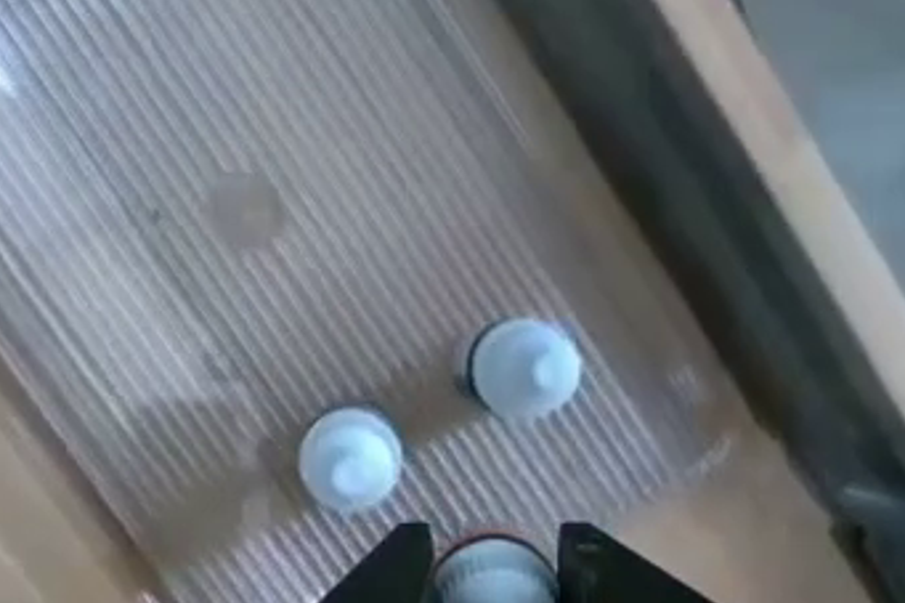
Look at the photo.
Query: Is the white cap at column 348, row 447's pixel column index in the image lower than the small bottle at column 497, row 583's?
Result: Yes.
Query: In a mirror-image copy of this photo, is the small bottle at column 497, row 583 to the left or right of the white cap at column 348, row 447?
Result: Left.
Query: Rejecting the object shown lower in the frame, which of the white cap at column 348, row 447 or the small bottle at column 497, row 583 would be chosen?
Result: The white cap.
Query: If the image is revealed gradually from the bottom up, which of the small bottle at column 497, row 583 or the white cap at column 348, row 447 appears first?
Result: The small bottle.
